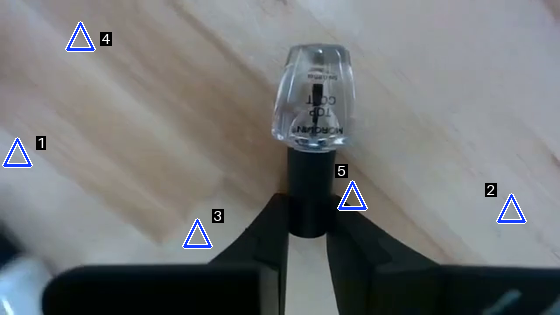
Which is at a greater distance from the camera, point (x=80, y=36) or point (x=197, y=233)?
point (x=197, y=233)
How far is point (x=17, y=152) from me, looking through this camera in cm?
11 cm
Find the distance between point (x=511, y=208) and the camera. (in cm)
12 cm
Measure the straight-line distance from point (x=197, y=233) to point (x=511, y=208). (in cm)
13 cm
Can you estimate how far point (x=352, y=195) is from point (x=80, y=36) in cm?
12 cm
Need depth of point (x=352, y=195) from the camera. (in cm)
12 cm
